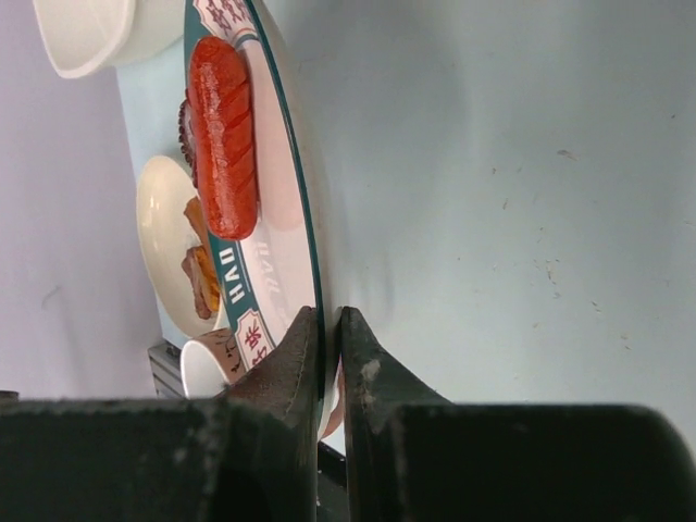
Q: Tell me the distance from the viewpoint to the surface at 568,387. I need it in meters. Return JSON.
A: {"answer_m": 0.232}
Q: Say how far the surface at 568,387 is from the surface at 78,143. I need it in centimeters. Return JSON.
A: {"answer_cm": 65.4}
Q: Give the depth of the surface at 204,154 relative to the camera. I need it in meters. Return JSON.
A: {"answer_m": 0.211}
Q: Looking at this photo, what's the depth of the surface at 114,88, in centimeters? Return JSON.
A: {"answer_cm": 61.0}
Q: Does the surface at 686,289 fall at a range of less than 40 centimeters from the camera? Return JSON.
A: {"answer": true}
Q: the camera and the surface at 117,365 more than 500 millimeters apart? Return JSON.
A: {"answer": true}
